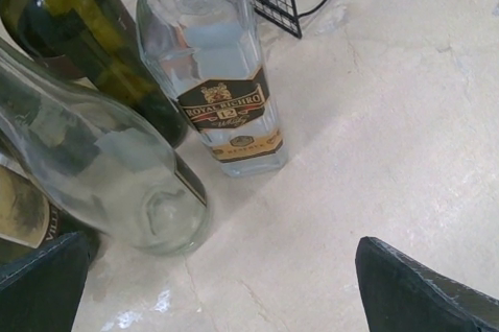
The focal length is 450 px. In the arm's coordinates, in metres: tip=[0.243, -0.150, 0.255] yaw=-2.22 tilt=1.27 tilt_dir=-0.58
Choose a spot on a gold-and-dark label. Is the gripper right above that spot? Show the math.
Gold-and-dark label: at (223, 103)
Spot straight below the gripper: (302, 318)
Gap right in the picture ≈ -0.030 m
Gap up in the picture ≈ 0.122 m
Picture right, in the arm's axes = (cos(yaw), sin(yaw)) = (cos(-2.22), sin(-2.22)) = (-0.605, -0.797)
Picture up, in the arm's axes = (-sin(yaw), cos(yaw)) = (0.797, -0.605)
Move = gap right × picture right + gap up × picture up = -0.030 × (-0.605, -0.797) + 0.122 × (0.797, -0.605) = (0.115, -0.050) m
Target = tip + move = (0.243, -0.150) + (0.115, -0.050) = (0.358, -0.200) m
Distance to move = √(0.115² + (-0.050)²) = 0.125 m
Lined up (within 0.02 m)? 0.125 ≥ 0.02, so no
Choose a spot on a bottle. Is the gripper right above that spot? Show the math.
Bottle: at (196, 23)
Spot straight below the gripper: (302, 318)
Gap right in the picture ≈ -0.026 m
Gap up in the picture ≈ 0.130 m
Picture right, in the arm's axes = (cos(yaw), sin(yaw)) = (cos(-2.22), sin(-2.22)) = (-0.605, -0.797)
Picture up, in the arm's axes = (-sin(yaw), cos(yaw)) = (0.797, -0.605)
Move = gap right × picture right + gap up × picture up = -0.026 × (-0.605, -0.797) + 0.130 × (0.797, -0.605) = (0.119, -0.058) m
Target = tip + move = (0.243, -0.150) + (0.119, -0.058) = (0.362, -0.208) m
Distance to move = √(0.119² + (-0.058)²) = 0.132 m
Lined up (within 0.02 m)? 0.132 ≥ 0.02, so no
